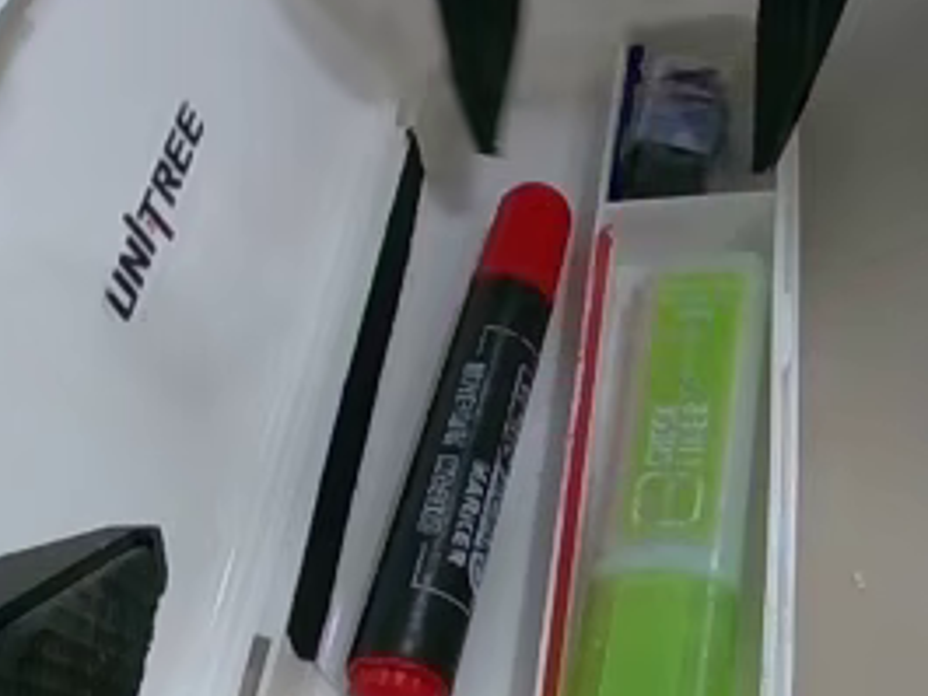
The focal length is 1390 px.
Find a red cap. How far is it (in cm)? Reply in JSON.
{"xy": [527, 243], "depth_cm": 27.3}
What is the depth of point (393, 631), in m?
0.23
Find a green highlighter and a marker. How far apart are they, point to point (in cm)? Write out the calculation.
Green highlighter: pixel (660, 627), depth ≈ 21.7 cm
Marker: pixel (418, 610), depth ≈ 22.8 cm
Difference across the image ≈ 3.9 cm
Depth difference = 22.8 - 21.7 = 1.1 cm
Total distance = sqrt(difference across the image^2 + depth difference^2) = sqrt(3.9^2 + 1.1^2) = 4.1 cm
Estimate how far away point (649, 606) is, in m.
0.22
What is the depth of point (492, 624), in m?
0.24
